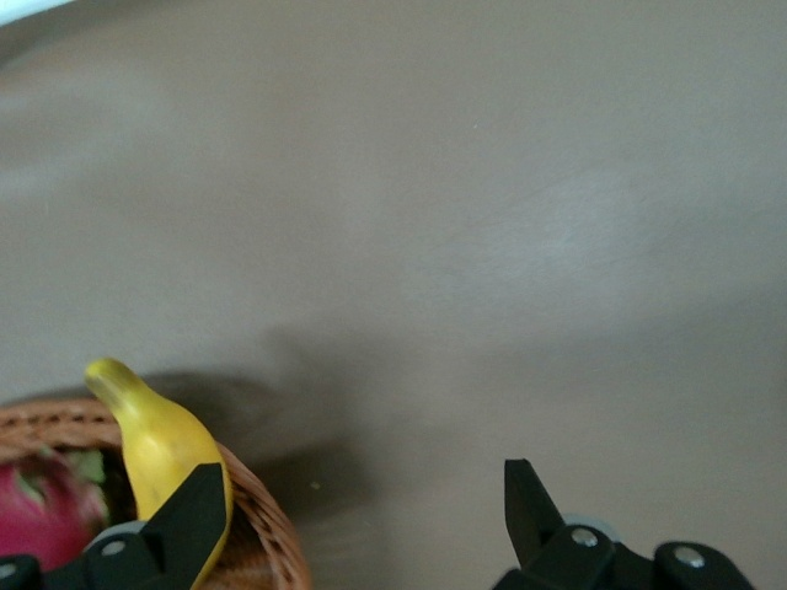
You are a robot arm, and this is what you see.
Find the depth of the yellow banana. I need it in centimetres. Digits only.
Answer: 20.3
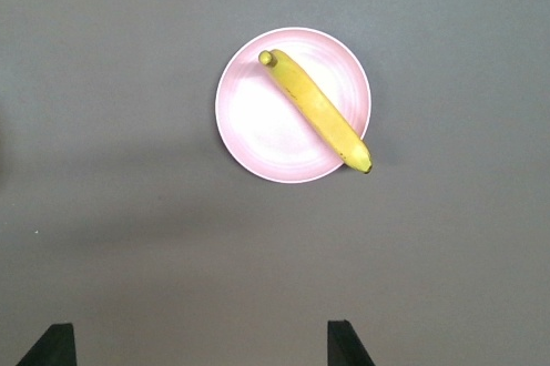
Find the depth of the pink plate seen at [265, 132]. I need it in centimetres. Digits only.
Answer: 56.8
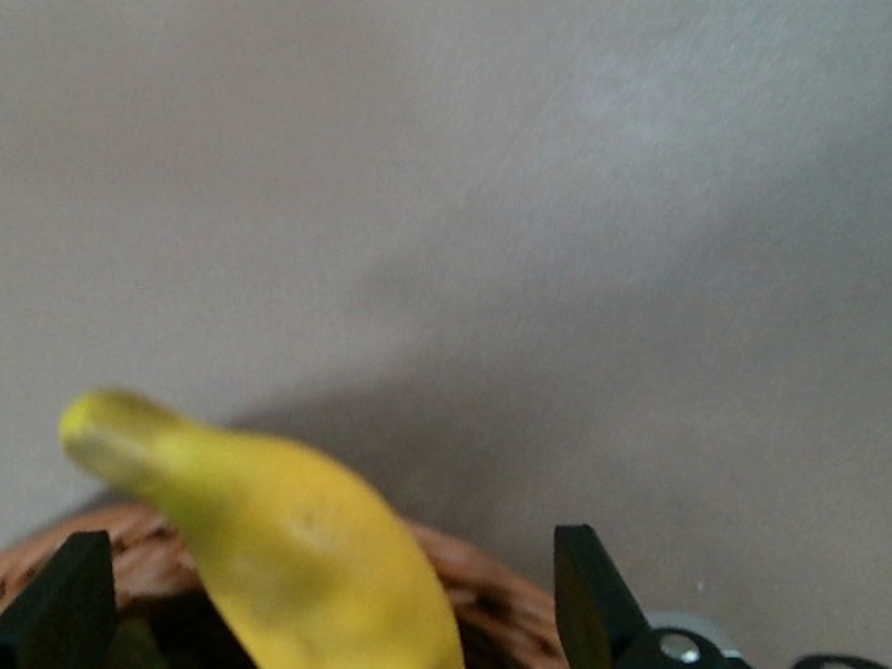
Find the depth of the yellow banana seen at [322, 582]. I need it in centimetres. Digits only.
Answer: 13.6
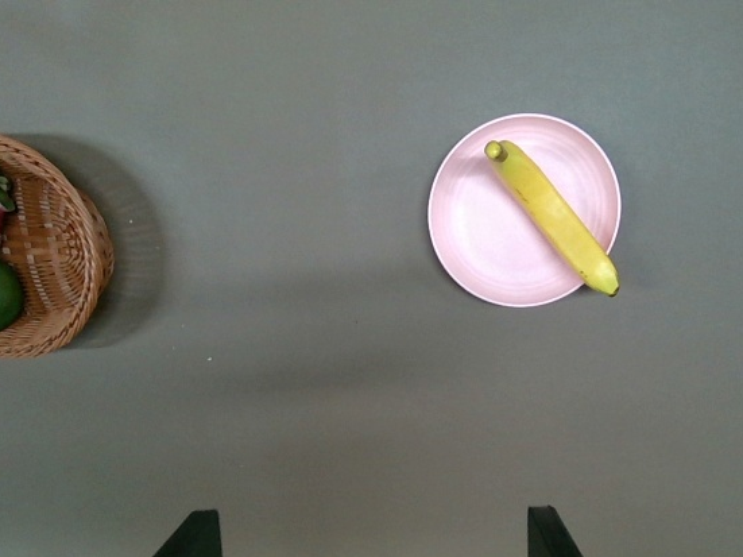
Find the depth of the pink plate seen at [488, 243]. I need it in centimetres. Digits only.
Answer: 56.4
